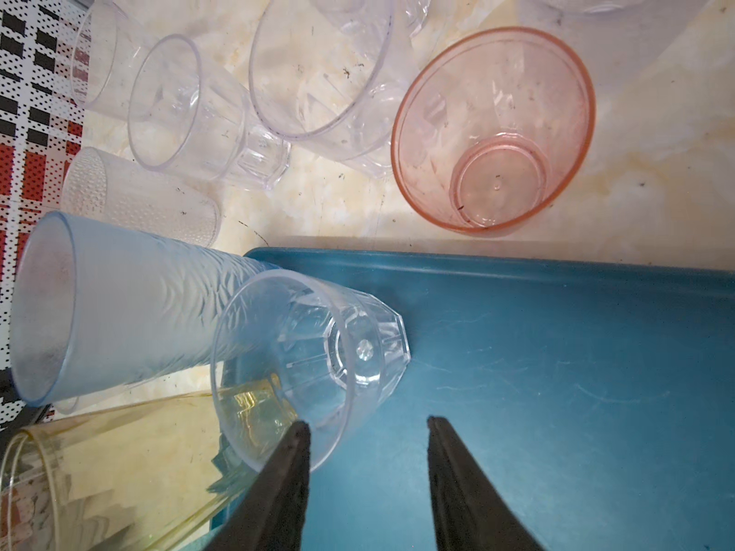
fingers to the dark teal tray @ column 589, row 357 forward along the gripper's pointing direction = 6.3 centimetres
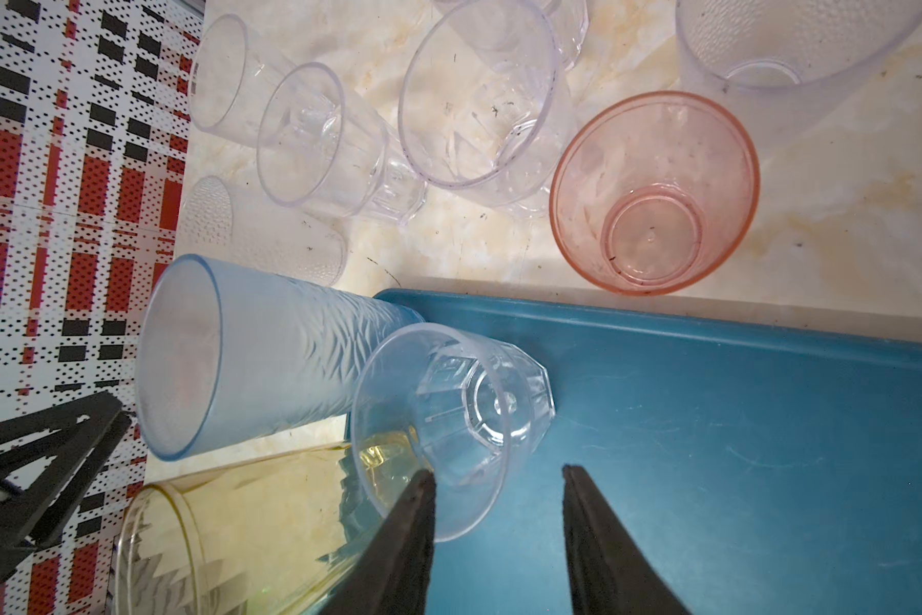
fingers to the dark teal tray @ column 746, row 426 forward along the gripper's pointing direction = 6.7 centimetres
